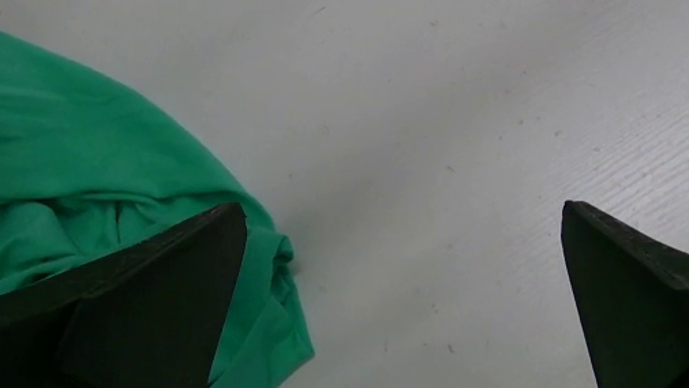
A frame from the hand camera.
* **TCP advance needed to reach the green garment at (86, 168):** 118 mm
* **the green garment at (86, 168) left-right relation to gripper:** left
